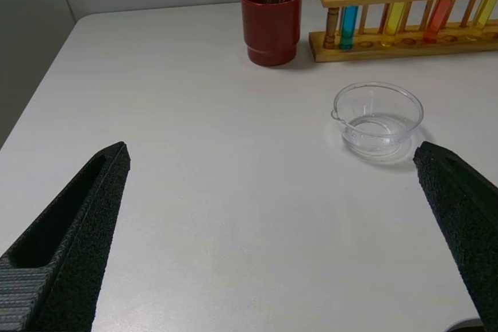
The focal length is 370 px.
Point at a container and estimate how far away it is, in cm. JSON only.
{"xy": [378, 117], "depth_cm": 42.3}
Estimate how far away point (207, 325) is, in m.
0.274
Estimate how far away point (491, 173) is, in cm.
35.6
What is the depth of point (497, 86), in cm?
44.9
